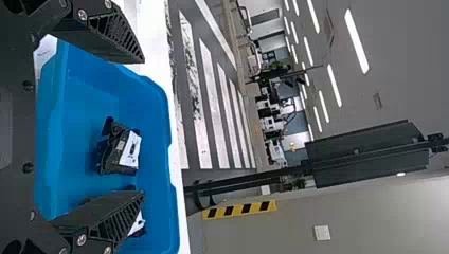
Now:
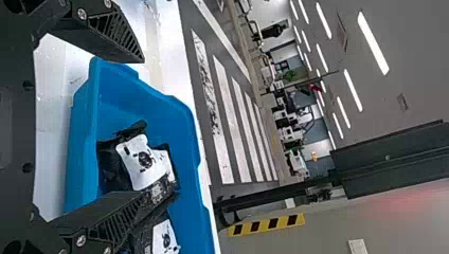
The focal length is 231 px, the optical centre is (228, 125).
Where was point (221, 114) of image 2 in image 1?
[204, 100]
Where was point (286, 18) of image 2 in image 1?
[277, 7]
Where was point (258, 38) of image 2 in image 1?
[248, 25]
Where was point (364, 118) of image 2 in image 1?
[343, 113]
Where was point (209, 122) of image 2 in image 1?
[191, 106]
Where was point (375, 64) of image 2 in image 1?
[357, 62]
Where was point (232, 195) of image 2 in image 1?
[209, 179]
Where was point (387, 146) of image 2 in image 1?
[356, 141]
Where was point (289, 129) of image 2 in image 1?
[271, 119]
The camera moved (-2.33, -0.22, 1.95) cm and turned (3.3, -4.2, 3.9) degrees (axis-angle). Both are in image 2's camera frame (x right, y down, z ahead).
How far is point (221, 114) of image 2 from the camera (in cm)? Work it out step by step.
Match in image 1: (204, 100)
Lens distortion: small
Without the rotation = (204, 100) rotated by (-3.3, 4.2, -3.9) degrees = (220, 115)
Parallax in x = 220 - 221 = -1 px, too small to triangulate
Estimated depth: about 343.4 cm
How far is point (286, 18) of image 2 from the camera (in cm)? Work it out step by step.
Match in image 1: (277, 7)
Lens distortion: small
Without the rotation = (277, 7) rotated by (-3.3, 4.2, -3.9) degrees = (286, 18)
Parallax in x = 286 - 286 = 0 px, too small to triangulate
Estimated depth: about 726.0 cm
